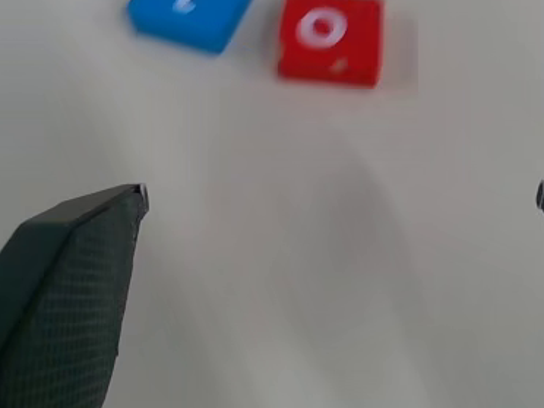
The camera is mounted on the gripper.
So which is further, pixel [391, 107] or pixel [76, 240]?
pixel [391, 107]
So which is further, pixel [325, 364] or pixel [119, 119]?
pixel [119, 119]
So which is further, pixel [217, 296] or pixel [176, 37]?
pixel [176, 37]
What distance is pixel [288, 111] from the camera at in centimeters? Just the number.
17.8
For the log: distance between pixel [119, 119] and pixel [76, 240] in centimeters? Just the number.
10.7
